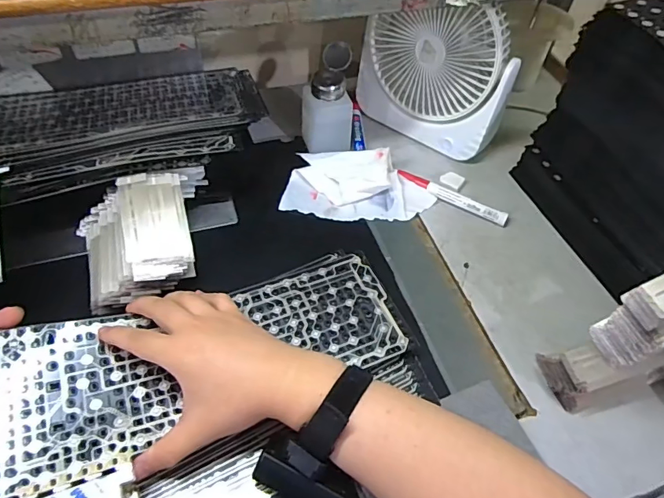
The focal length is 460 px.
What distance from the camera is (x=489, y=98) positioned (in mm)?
528

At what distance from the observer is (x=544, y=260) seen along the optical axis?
1.671 ft

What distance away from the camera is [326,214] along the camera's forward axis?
53.7 centimetres

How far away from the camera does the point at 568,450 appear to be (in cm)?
38.4

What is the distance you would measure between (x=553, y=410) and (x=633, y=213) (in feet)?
0.692

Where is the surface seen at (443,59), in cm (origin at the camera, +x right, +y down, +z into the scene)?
(13.0, -22.1, 53.4)

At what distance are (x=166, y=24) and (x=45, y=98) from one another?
251 millimetres

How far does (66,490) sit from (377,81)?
21.45 inches

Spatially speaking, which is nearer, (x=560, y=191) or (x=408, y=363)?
(x=408, y=363)

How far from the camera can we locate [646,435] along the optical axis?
0.398 meters

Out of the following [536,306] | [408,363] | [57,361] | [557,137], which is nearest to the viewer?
[57,361]

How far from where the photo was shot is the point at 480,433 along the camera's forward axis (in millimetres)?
318

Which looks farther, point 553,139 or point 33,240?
point 553,139

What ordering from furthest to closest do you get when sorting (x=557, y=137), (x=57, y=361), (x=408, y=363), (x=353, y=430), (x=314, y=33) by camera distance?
(x=314, y=33) → (x=557, y=137) → (x=408, y=363) → (x=57, y=361) → (x=353, y=430)

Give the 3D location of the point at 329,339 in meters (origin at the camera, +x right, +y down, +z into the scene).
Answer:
(-0.002, 0.082, 0.417)

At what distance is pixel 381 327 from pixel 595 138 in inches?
11.95

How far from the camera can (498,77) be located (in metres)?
0.511

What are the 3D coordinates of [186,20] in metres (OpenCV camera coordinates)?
(-0.110, -0.174, 0.351)

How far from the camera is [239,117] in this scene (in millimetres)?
479

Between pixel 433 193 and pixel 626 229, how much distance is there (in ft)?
0.666

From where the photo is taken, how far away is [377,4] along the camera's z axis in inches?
15.13

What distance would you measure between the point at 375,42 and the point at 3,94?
43.3cm

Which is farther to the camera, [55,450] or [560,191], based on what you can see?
[560,191]
